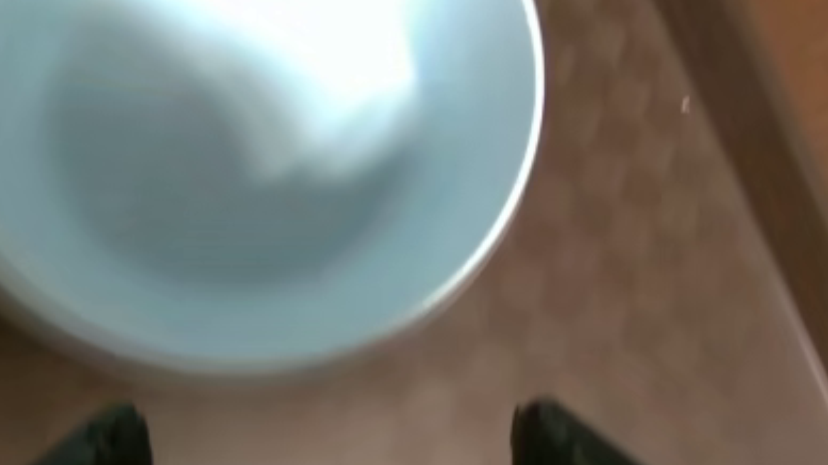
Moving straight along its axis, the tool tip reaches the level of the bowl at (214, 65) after 97 mm.
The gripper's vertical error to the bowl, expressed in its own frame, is 25 mm up.
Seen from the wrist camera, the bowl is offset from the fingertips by 27 mm left.
